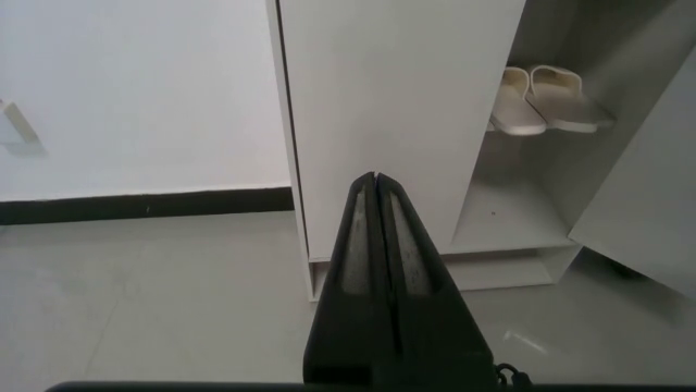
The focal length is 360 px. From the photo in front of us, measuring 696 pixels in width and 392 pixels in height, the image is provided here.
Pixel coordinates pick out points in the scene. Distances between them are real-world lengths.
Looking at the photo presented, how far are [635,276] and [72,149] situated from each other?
1165 mm

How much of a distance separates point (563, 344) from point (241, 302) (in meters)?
0.592

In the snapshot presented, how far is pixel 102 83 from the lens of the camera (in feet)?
2.076

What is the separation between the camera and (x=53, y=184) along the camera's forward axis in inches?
30.12

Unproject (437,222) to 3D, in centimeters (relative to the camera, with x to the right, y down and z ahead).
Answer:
(14.2, 3.5, 54.7)

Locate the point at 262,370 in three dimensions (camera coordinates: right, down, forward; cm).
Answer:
(-13.7, 28.5, 59.6)

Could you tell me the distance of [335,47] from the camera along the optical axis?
34.9 centimetres

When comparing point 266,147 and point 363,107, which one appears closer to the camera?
point 363,107

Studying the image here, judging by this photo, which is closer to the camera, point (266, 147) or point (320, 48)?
point (320, 48)

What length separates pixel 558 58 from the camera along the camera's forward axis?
0.651 metres

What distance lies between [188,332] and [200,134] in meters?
0.374

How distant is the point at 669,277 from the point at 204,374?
0.747 metres

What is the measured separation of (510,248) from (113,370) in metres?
0.702

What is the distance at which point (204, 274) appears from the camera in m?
0.726

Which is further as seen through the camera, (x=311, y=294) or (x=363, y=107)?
(x=311, y=294)

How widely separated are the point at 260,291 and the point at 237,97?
0.371 metres

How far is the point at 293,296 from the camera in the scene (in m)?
0.692

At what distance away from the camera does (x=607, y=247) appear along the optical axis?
58.0cm

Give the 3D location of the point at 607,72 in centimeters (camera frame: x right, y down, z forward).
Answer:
(39.6, -19.2, 53.6)

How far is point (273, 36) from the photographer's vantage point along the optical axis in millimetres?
333

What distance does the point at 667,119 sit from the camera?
17.59 inches
